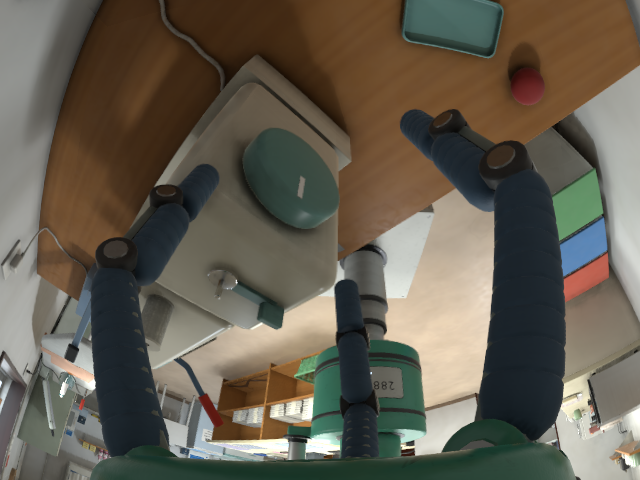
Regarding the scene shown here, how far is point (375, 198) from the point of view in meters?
0.521

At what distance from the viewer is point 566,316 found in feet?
4.071

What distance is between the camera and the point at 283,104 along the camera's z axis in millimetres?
343

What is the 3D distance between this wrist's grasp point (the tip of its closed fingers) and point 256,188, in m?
0.061

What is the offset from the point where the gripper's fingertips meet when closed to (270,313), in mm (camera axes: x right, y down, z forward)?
(-40, 76, 79)

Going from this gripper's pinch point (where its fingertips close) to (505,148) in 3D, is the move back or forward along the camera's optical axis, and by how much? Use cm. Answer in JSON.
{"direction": "back", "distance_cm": 9.6}

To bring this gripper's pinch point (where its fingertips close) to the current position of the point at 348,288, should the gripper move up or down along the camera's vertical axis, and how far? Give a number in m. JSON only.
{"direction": "down", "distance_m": 0.048}

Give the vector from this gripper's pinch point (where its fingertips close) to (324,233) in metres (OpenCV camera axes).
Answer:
(0.003, 0.013, 0.092)

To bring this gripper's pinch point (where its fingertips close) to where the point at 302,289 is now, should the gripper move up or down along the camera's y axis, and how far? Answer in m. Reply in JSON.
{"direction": "down", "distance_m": 0.056}

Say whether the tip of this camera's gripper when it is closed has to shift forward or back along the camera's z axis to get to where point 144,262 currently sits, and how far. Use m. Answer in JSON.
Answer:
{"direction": "back", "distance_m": 0.075}

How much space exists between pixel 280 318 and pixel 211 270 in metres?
0.068

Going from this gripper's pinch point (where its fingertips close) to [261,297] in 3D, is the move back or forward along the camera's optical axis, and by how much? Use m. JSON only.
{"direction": "forward", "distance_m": 0.078}

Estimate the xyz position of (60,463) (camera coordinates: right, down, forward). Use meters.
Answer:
(-3.574, 3.078, 2.484)

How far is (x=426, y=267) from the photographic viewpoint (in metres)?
1.790

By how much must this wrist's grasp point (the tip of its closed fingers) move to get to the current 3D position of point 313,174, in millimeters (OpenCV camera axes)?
(-6, -32, 71)

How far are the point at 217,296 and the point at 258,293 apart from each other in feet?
0.118

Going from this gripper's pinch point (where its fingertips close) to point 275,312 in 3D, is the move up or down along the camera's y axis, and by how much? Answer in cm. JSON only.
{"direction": "down", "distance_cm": 7.7}

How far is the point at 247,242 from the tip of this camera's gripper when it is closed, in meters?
0.067

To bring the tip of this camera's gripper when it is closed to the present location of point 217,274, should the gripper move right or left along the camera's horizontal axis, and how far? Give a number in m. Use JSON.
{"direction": "left", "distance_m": 0.078}
